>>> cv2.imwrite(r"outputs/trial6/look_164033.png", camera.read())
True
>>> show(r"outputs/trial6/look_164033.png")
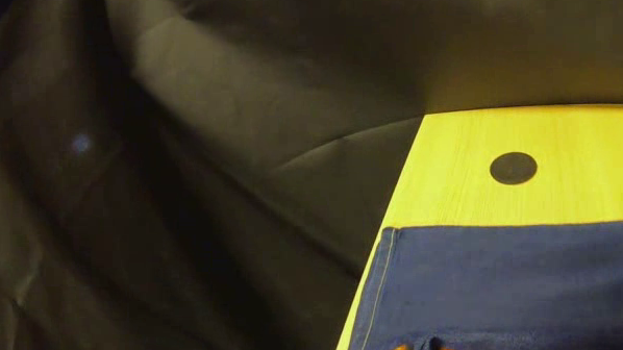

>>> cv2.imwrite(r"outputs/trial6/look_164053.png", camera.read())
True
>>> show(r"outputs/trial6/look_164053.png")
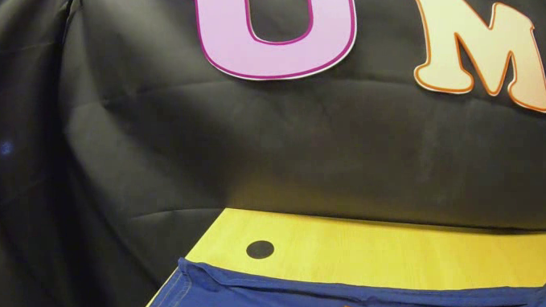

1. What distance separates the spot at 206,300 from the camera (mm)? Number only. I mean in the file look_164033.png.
475
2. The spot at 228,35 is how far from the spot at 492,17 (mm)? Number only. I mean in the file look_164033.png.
283
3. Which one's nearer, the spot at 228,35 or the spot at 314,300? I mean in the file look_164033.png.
spot at 228,35
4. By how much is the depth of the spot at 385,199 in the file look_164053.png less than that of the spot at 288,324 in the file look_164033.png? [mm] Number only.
246
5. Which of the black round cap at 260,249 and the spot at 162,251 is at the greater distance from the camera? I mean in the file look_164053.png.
spot at 162,251
